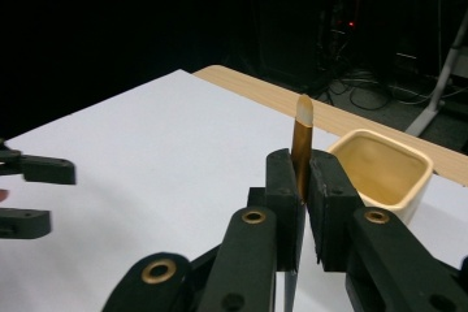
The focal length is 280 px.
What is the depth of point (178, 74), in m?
0.627
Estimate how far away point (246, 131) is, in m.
0.463
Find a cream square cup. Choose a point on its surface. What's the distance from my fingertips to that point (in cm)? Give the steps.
Where the fingertips would meet: at (297, 177), depth ≈ 11.2 cm
Cream square cup: at (388, 168), depth ≈ 27.6 cm
Ahead = object depth - fingertip depth = 27.6 - 11.2 = 16.4 cm
Right of the fingertips ≈ 10.2 cm
Down from the fingertips ≈ 0.3 cm
Distance = √(ahead² + right² + down²) = √(16.4² + 10.2² + 0.3²) = 19.3 cm
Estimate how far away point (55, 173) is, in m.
0.245
